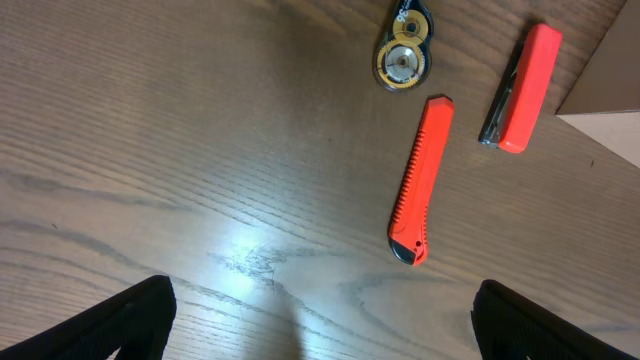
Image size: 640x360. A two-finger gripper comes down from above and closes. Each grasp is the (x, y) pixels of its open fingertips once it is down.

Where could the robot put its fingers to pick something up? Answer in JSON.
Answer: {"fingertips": [[477, 86], [540, 116]]}

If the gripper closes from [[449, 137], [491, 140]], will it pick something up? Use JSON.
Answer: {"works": false, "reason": "misses"}

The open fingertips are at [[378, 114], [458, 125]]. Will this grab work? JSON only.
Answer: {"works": false, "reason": "off_balance"}

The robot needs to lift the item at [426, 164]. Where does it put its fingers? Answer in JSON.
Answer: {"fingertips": [[390, 177], [442, 185]]}

